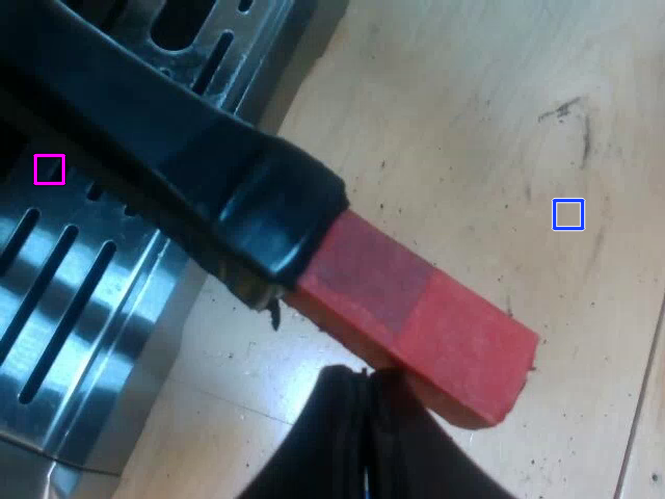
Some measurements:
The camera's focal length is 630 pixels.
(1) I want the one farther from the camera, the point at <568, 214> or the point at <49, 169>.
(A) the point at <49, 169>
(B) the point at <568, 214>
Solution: B
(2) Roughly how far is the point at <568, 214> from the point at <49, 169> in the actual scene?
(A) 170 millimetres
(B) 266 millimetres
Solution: B
